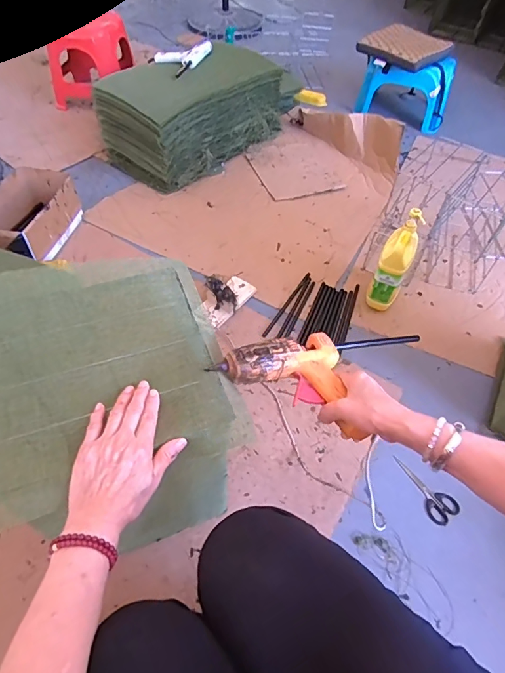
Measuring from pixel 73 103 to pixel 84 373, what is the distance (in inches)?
65.57

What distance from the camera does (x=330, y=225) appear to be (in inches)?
53.12

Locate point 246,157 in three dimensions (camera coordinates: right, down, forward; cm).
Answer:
(-2.3, -66.1, 156.6)

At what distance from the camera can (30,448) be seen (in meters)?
0.466

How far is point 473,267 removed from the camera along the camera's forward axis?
123.3cm

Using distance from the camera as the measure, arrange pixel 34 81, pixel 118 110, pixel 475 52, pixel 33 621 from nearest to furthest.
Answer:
pixel 33 621
pixel 118 110
pixel 34 81
pixel 475 52

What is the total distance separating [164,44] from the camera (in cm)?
221.1

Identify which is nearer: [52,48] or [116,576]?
[116,576]

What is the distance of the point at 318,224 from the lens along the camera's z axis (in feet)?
4.424

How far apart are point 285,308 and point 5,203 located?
85.4 centimetres

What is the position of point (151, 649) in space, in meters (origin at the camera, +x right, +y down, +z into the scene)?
(-0.082, 0.253, 0.344)

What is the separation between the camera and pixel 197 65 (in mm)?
1429

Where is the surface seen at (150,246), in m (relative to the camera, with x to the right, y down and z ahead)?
(-0.302, -0.265, 1.260)

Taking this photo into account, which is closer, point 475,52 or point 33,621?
point 33,621

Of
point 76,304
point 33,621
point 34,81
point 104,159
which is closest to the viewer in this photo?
point 33,621

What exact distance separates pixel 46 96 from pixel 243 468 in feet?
5.784

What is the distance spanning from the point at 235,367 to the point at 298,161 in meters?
1.222

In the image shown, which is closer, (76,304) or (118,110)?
(76,304)

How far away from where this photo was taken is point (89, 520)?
40.2cm

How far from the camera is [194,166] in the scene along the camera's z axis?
56.15 inches

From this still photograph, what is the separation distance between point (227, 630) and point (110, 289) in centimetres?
42.4

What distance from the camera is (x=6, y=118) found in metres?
1.671

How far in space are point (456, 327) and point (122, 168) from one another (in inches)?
47.04
